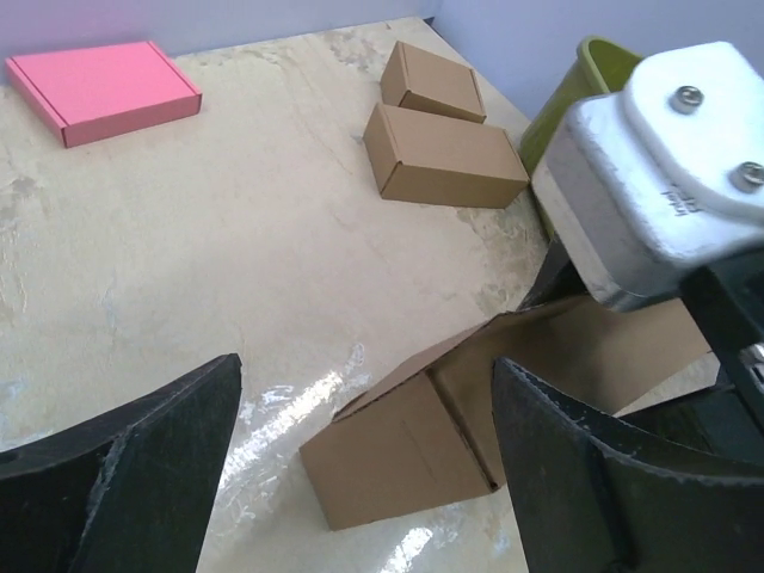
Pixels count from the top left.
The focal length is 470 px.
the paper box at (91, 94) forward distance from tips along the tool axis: 307 millimeters.
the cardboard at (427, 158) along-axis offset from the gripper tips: 356 millimeters.
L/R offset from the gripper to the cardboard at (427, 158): Right by 52 millimeters.
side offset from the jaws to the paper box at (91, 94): Left by 244 millimeters.
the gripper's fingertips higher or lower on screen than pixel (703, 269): Lower.
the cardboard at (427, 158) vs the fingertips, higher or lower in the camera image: Higher.
